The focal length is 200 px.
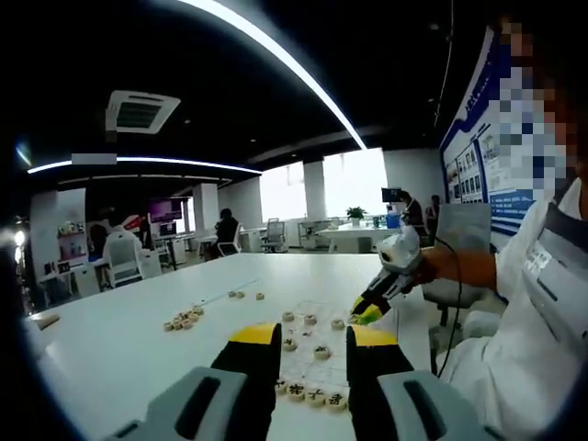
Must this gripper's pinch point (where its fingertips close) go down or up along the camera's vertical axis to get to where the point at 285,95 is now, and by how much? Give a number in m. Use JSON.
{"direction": "up", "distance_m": 2.275}

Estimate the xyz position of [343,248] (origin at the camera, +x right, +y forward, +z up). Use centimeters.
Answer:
(55.8, 307.3, -16.3)

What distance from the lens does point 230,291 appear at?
22.72 inches

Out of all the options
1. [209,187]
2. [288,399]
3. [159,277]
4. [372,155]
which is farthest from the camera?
[209,187]

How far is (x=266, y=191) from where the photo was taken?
239.31 inches

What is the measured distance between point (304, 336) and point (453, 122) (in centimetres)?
404.3

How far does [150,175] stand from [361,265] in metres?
6.022

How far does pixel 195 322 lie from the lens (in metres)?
0.393

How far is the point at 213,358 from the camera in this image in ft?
0.871

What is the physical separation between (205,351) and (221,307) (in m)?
0.209

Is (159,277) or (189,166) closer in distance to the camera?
(159,277)

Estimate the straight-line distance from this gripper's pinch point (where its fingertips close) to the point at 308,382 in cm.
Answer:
17.6

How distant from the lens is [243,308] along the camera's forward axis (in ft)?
1.580

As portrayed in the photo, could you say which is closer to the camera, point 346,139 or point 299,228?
point 346,139

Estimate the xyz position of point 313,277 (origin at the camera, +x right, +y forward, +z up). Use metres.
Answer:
(0.021, 0.705, -0.142)

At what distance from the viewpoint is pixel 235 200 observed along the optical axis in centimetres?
649.9

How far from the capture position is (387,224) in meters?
2.351

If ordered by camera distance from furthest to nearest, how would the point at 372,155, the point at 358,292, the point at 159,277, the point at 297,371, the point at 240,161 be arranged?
the point at 240,161 → the point at 372,155 → the point at 159,277 → the point at 358,292 → the point at 297,371

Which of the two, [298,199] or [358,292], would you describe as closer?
[358,292]

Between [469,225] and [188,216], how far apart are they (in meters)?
7.292

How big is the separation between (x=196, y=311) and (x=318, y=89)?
2.553 metres

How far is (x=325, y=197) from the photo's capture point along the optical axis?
17.217 feet

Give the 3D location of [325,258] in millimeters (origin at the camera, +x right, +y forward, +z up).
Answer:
(89, 981, -103)

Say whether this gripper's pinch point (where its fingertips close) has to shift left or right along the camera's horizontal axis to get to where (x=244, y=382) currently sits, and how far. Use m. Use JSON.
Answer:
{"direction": "left", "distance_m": 0.021}

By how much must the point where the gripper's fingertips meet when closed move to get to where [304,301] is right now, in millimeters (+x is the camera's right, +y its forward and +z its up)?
(-7, 377, -119)

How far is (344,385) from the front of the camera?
8.04 inches

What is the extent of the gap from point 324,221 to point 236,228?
2.325 m
